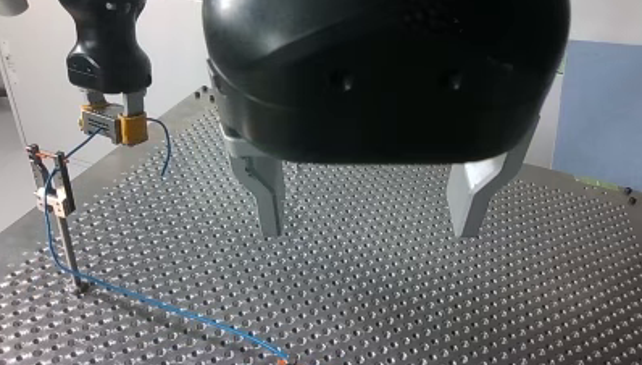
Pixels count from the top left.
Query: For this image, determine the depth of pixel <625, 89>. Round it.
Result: Approx. 106 cm
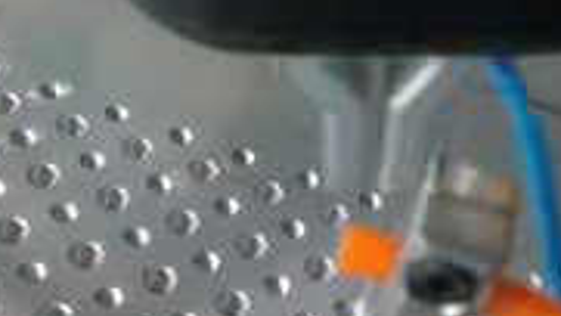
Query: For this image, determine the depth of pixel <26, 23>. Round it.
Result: Approx. 30 cm
